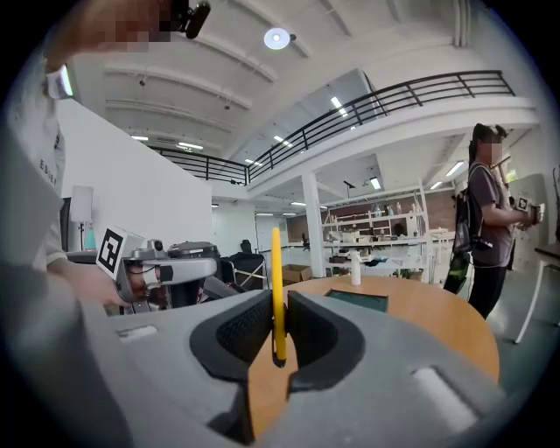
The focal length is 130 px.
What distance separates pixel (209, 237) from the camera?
Approximately 1.85 m.
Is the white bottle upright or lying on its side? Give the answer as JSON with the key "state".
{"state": "upright"}
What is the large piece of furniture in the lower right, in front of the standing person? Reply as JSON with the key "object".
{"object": "round wooden table"}
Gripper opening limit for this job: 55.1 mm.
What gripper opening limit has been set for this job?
The gripper opening limit is set to 55.1 mm.
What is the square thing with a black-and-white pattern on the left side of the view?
It is a printed fiducial marker, the kind used for visual tracking.
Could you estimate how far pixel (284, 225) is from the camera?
About 5.71 m.
